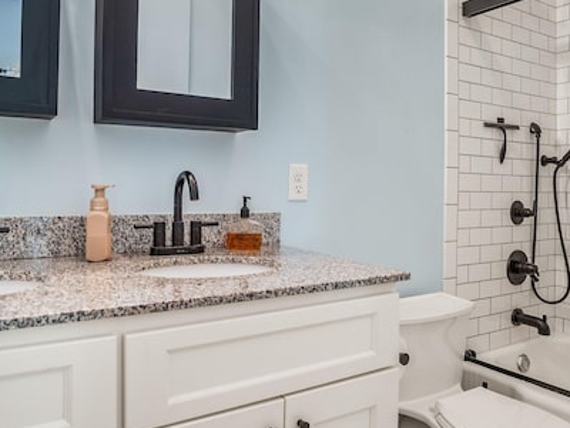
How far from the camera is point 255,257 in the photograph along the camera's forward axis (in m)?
1.42

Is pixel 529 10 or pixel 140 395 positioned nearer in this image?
pixel 140 395

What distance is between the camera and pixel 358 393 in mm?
1155

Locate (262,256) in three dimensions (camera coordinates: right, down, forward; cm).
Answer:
(-7, 12, 146)

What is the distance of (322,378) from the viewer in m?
1.10

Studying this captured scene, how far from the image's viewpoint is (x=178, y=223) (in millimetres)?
1451

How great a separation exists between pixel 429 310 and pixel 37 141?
143cm

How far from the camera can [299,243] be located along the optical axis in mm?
1760

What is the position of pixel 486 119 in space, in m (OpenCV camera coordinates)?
(0.94, -0.45, 2.35)

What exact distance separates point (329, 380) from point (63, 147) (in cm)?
93

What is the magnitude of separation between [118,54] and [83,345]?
83cm

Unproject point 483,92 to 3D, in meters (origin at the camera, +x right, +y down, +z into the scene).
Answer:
(0.93, -0.57, 2.33)

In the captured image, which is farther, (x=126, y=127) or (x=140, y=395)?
(x=126, y=127)

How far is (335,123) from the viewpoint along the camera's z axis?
1838 mm

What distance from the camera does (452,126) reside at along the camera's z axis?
7.23 ft

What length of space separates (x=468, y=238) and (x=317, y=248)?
2.84 feet

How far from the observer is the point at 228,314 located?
974 millimetres

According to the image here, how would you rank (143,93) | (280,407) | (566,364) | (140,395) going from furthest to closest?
(566,364) > (143,93) > (280,407) > (140,395)

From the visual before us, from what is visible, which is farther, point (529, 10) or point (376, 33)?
point (529, 10)

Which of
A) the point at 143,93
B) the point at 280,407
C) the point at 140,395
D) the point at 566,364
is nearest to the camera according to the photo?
the point at 140,395

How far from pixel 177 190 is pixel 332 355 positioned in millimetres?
673

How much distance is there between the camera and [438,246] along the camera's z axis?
217 centimetres

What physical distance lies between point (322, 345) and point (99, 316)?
19.8 inches
